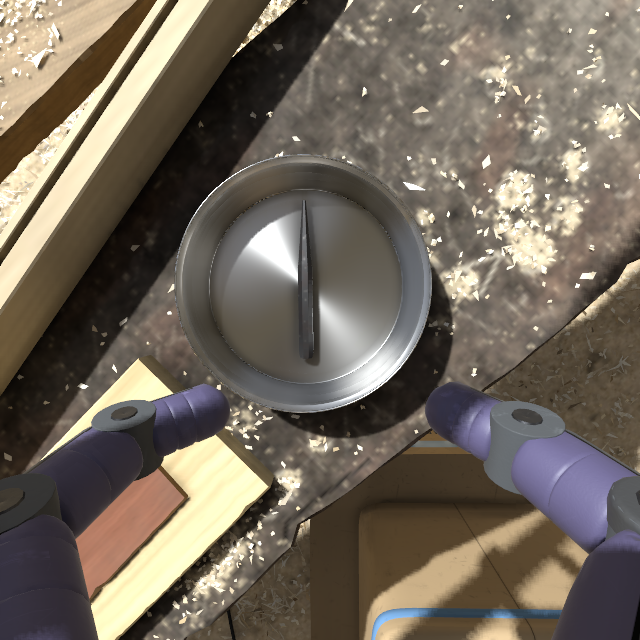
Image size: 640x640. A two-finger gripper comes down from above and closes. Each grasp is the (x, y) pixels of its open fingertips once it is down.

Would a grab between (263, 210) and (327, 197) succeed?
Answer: No

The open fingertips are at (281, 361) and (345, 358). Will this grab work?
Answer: No

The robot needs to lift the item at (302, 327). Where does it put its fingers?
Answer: [[283, 279], [329, 278]]

